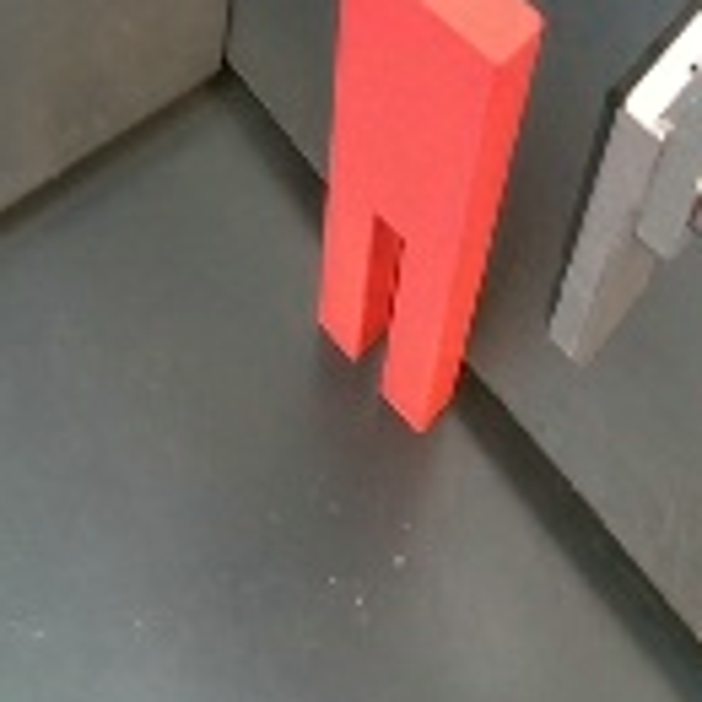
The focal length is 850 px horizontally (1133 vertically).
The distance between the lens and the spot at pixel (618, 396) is 21.4 cm.
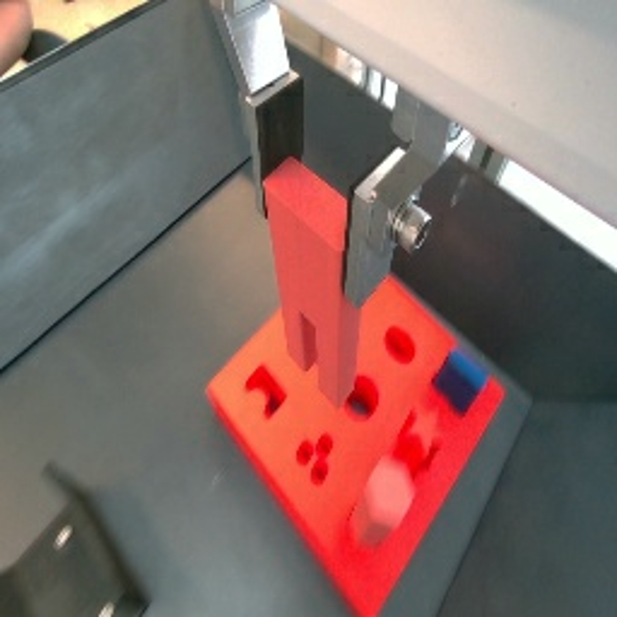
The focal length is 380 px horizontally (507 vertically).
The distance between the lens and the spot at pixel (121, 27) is 51.7 cm.
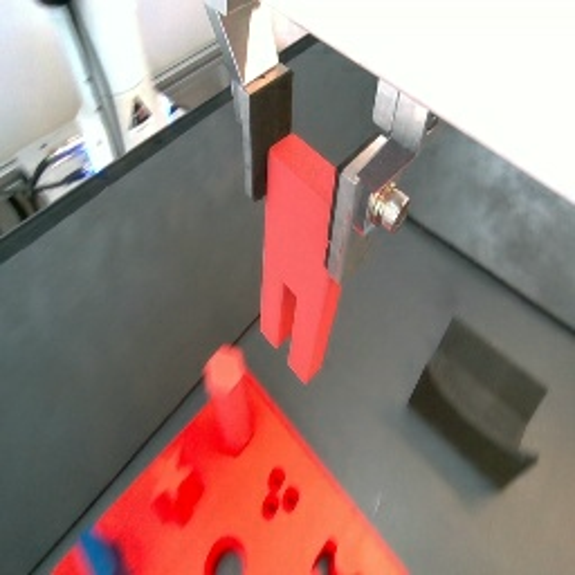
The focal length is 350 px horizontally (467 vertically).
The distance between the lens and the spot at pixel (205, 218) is 45.6 cm.
